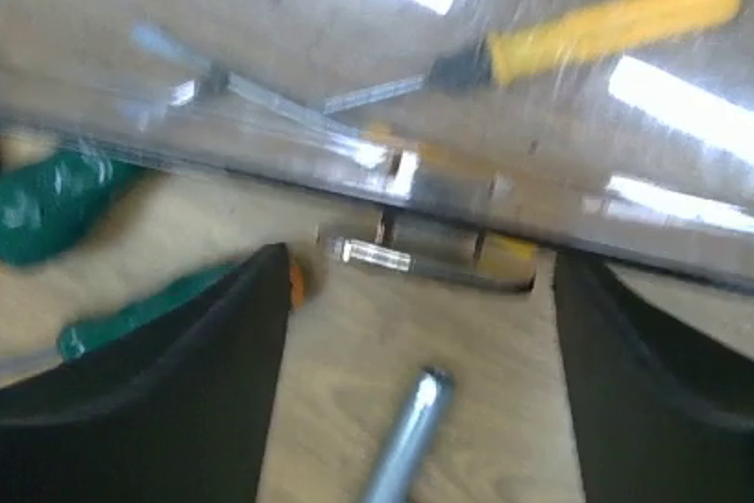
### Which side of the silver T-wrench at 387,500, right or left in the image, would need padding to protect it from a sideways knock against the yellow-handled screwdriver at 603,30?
right

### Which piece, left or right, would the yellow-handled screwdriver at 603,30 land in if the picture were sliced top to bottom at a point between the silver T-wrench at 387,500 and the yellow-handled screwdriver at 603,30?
right

